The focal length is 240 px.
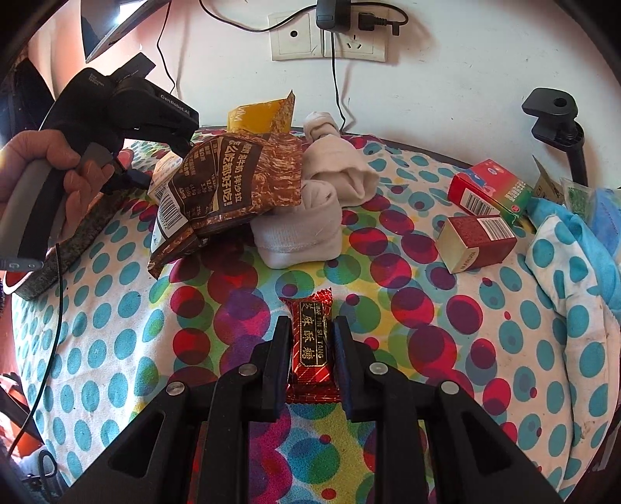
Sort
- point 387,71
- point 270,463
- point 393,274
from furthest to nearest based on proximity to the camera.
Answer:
point 387,71 → point 393,274 → point 270,463

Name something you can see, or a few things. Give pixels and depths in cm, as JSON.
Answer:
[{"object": "brown packet", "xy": [228, 186], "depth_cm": 12.1}, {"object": "yellow bag", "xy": [259, 114], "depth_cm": 20.5}, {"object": "red candy bar", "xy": [312, 340], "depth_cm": 10.5}]

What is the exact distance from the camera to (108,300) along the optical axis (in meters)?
0.15

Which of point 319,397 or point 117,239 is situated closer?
point 319,397

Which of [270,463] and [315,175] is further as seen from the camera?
[315,175]

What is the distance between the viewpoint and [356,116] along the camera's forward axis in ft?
0.98

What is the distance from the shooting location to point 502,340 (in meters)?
0.11

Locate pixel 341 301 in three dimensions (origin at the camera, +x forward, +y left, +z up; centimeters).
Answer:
(14.2, -1.9, -2.3)

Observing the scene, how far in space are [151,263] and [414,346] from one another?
0.568ft

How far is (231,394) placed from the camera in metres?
0.06

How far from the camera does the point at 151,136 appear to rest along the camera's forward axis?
0.505 ft

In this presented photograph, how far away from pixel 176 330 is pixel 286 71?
0.37 meters

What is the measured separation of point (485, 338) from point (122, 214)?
37.6cm

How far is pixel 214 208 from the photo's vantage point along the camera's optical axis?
130mm

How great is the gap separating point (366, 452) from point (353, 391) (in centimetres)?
5.3

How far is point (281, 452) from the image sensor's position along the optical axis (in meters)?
0.09

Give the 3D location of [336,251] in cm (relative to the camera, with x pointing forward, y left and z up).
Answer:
(15.5, -1.7, 0.8)

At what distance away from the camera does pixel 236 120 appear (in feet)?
0.67
